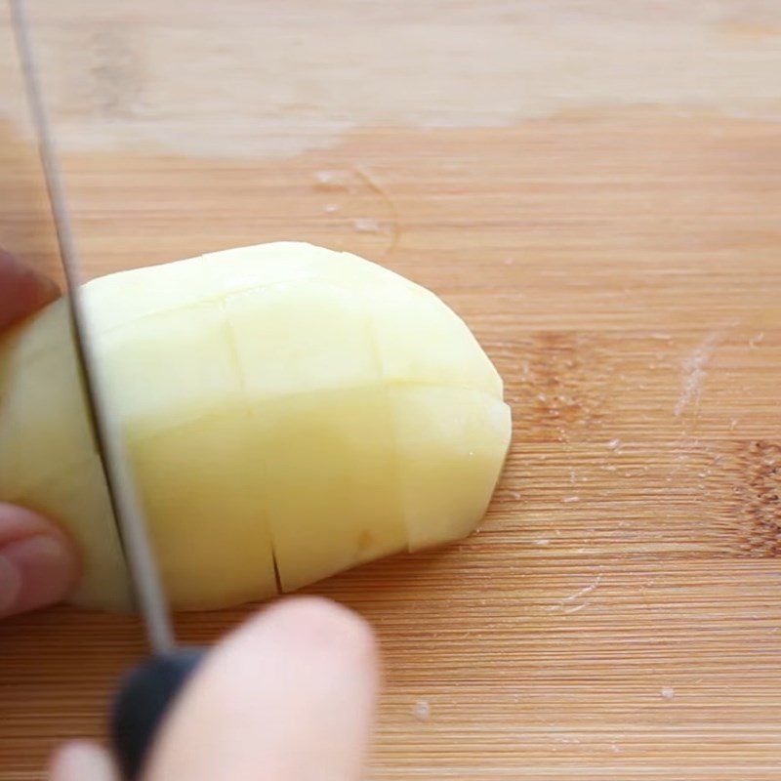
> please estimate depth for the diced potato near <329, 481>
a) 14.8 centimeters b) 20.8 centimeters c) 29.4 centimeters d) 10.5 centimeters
b
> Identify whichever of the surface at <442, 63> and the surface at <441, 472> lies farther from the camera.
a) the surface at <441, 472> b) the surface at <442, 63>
b
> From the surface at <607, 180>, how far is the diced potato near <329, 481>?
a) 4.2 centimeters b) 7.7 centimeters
b
